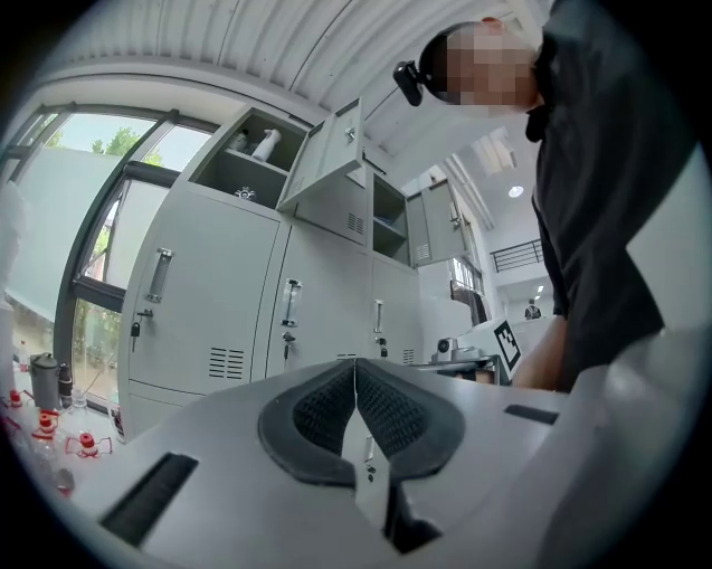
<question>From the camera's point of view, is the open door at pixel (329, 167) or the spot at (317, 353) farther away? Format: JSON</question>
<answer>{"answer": "spot at (317, 353)"}</answer>
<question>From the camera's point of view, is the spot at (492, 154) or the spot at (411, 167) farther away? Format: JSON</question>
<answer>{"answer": "spot at (492, 154)"}</answer>
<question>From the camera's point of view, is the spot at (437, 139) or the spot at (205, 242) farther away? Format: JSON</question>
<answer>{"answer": "spot at (437, 139)"}</answer>
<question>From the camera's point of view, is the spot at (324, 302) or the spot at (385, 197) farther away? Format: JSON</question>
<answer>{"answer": "spot at (385, 197)"}</answer>
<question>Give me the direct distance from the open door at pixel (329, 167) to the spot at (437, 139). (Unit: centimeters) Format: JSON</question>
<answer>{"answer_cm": 152.9}</answer>
